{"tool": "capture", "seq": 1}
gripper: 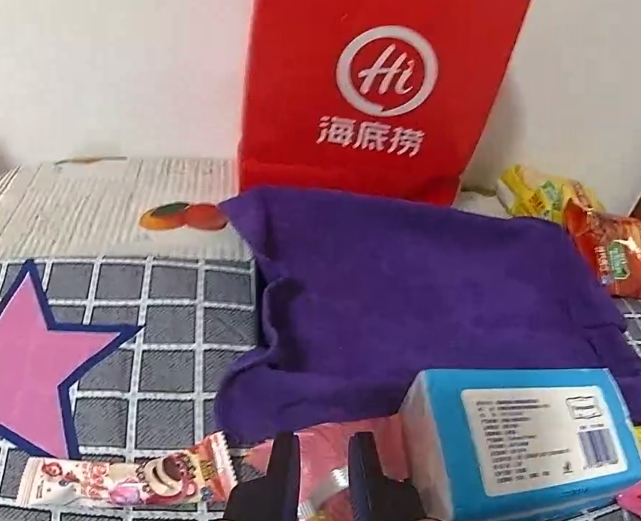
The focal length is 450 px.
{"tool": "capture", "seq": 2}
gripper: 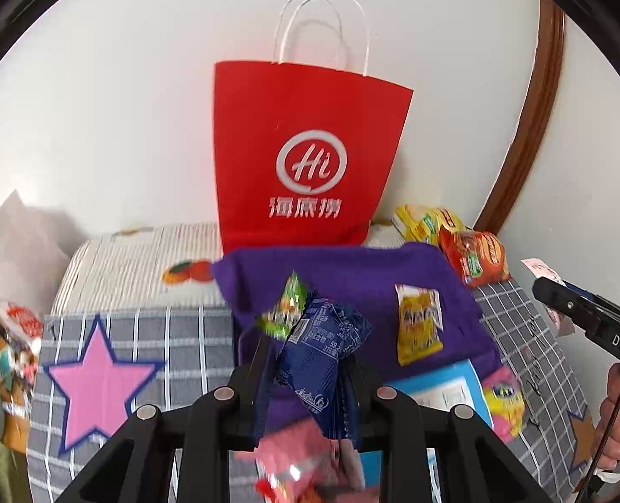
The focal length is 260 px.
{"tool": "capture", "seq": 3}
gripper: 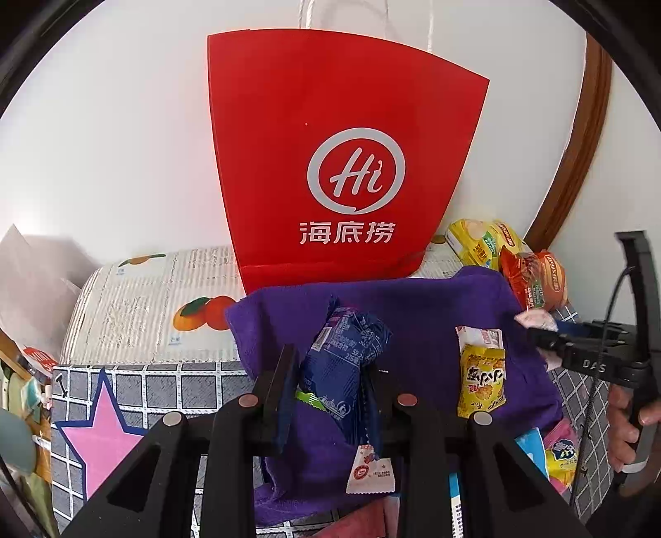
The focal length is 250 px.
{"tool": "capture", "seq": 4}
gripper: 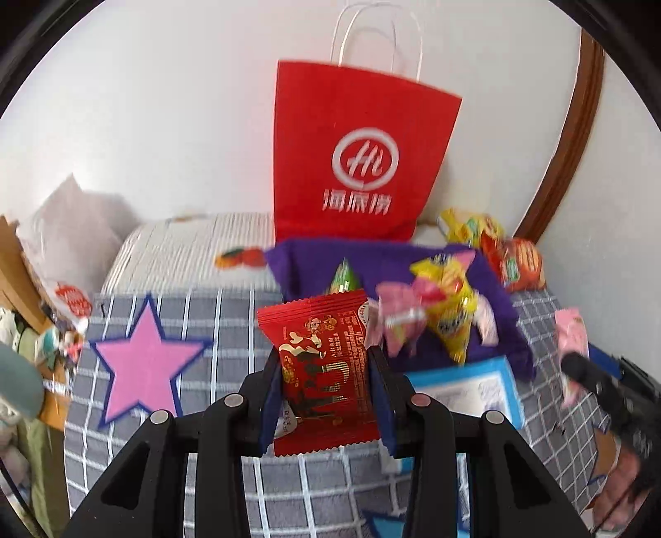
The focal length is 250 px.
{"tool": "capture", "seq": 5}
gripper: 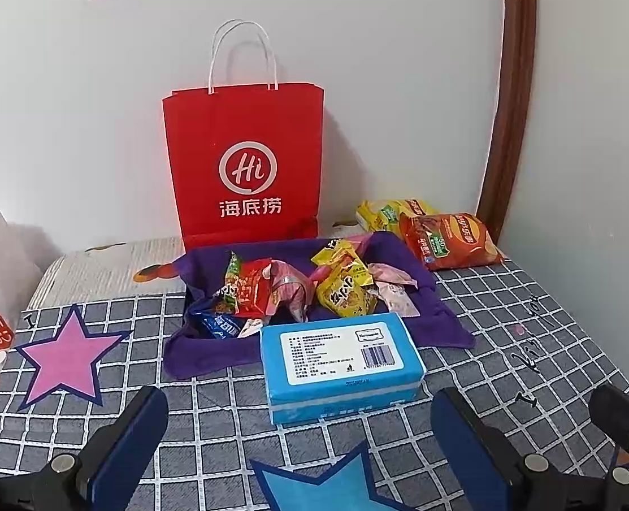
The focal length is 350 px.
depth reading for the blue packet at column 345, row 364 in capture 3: 9.2 cm
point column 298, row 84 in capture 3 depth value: 12.8 cm
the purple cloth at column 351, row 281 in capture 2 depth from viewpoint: 35.9 cm
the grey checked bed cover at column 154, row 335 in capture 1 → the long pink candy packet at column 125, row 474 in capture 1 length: 11.0 cm
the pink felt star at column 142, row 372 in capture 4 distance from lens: 22.3 cm
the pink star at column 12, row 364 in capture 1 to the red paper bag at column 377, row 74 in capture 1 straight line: 35.4 cm
